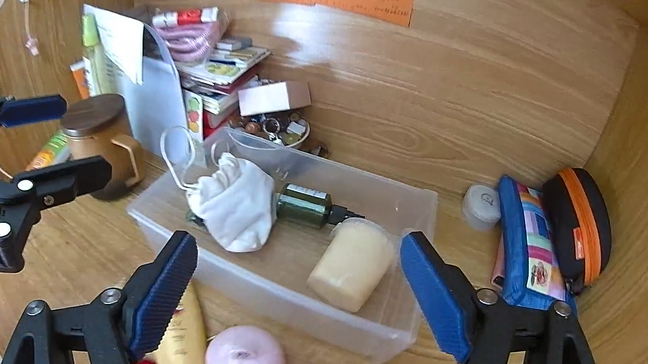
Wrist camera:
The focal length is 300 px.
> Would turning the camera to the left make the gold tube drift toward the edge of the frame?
No
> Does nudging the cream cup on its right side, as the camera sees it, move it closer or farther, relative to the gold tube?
Closer
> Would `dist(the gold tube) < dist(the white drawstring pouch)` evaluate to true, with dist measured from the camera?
Yes
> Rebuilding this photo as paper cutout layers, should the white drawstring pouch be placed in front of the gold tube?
No
